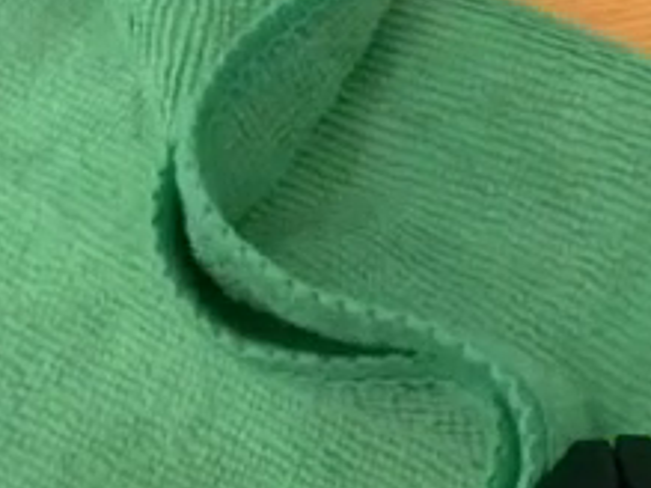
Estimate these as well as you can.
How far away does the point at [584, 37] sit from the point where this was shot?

5.5 inches.

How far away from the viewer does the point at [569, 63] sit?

5.5 inches.

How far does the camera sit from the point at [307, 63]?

5.8 inches.

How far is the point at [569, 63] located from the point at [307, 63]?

1.5 inches.

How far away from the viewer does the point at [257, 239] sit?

5.8 inches.

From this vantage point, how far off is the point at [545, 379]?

4.9 inches.

